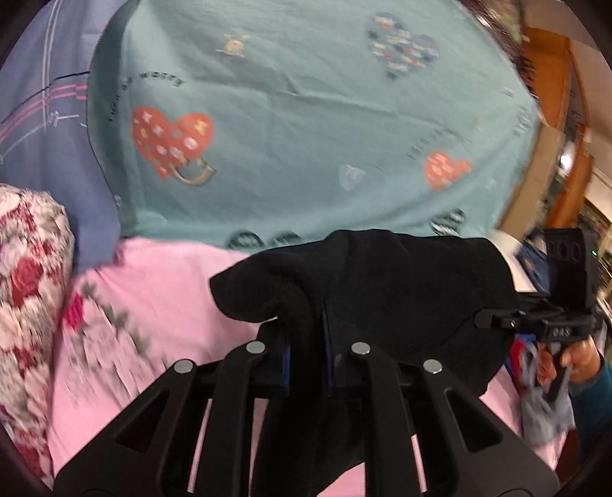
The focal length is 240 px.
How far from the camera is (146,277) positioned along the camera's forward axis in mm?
313

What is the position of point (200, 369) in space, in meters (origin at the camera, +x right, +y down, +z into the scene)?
(-0.036, 0.043, 0.066)

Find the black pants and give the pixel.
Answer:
[402,291]

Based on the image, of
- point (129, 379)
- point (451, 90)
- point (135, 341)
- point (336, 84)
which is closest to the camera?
point (129, 379)

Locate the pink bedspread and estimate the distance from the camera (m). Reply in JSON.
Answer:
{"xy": [153, 306], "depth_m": 0.291}

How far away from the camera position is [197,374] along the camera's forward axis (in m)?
0.062

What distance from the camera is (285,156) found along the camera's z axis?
1.235 feet

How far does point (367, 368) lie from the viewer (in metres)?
0.065

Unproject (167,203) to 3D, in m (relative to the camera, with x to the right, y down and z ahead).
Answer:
(-0.269, -0.077, 0.396)

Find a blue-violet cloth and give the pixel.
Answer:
[50, 134]

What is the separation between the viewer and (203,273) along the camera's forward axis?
0.355m

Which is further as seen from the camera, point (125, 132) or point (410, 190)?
point (410, 190)

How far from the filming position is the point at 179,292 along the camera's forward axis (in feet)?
1.051

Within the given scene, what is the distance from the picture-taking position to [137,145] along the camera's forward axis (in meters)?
0.293

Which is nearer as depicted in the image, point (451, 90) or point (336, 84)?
point (336, 84)

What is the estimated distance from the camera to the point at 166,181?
1.171 ft

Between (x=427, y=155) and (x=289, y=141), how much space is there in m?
0.303

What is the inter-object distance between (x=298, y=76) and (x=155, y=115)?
0.228 metres

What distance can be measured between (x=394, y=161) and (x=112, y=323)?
0.572m

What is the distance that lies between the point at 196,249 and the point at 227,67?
12.02 inches
